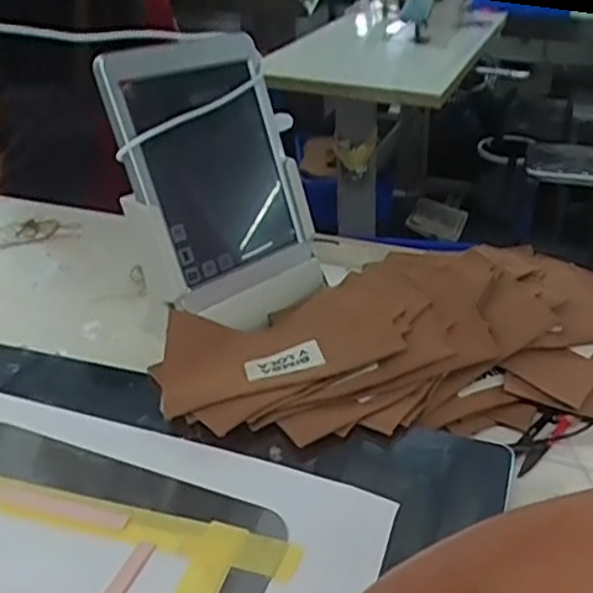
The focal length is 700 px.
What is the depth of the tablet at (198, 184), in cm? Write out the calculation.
Edge pixels: (147, 45), (248, 289)
True size ~ 22.7 cm
Size in the image = sqrt((248 - 147)**2 + (289 - 45)**2) = 264 px
Depth = focal length * true size / size in the image = 700 * 22.7 / 264 = 60.2 cm
